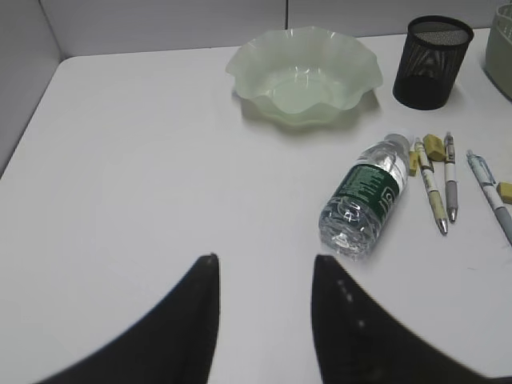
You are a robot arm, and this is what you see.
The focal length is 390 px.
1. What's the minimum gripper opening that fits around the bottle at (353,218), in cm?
The span of the bottle at (353,218) from edge to edge is 6 centimetres.
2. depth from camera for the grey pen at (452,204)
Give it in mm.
The range from the camera to the grey pen at (452,204) is 433 millimetres.
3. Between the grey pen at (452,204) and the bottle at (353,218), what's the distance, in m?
As the crow flies, the grey pen at (452,204) to the bottle at (353,218) is 0.14 metres.
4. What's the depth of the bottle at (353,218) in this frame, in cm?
From where the picture was taken, the bottle at (353,218) is about 37 centimetres away.
